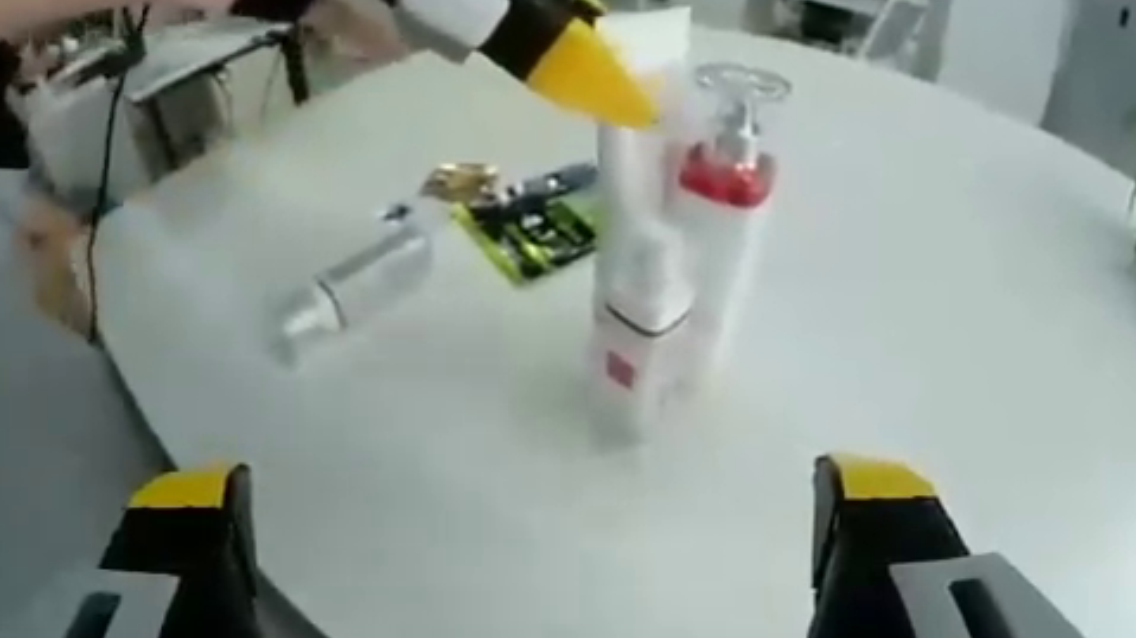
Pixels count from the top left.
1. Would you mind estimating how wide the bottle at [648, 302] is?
0.037m
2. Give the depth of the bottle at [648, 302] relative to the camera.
0.187m
